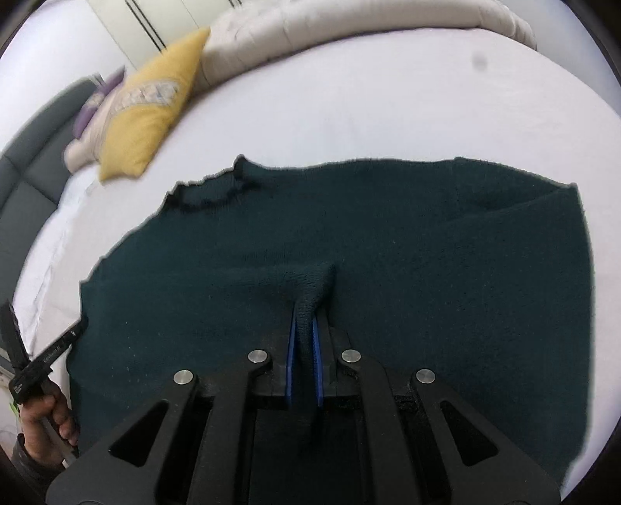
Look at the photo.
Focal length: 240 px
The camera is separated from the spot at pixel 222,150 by 25.5 cm.
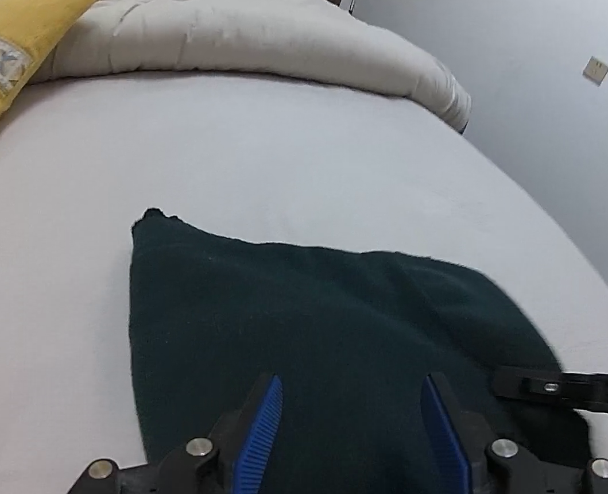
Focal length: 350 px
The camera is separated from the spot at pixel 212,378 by 13.9 cm.
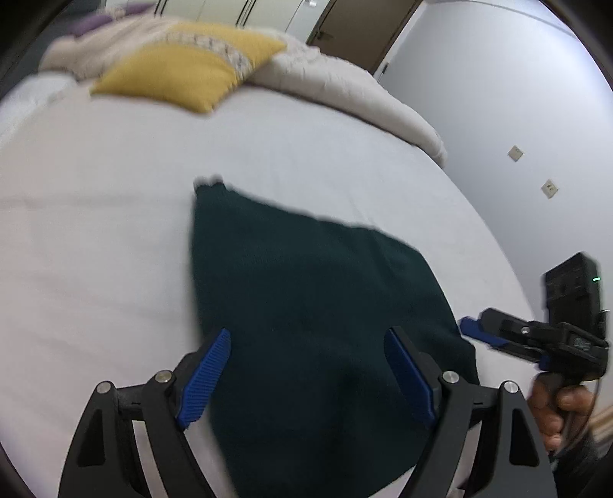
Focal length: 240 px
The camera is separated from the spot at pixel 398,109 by 69.6 cm.
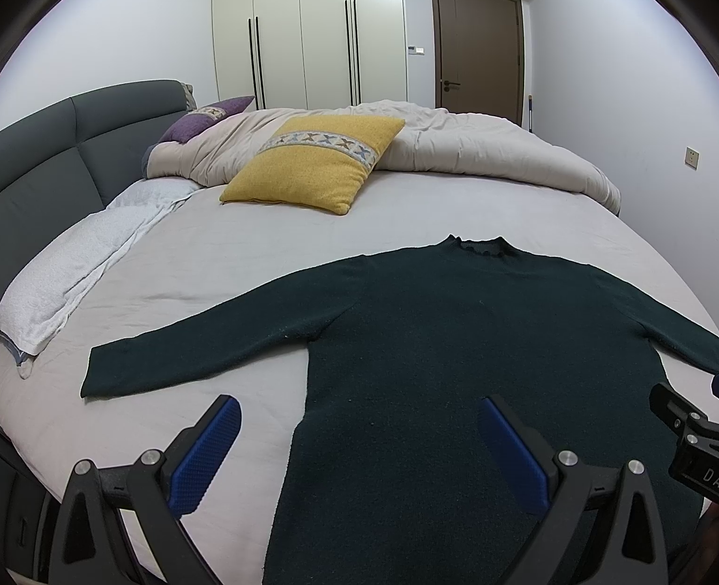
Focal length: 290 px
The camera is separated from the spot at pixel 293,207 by 63.5 cm.
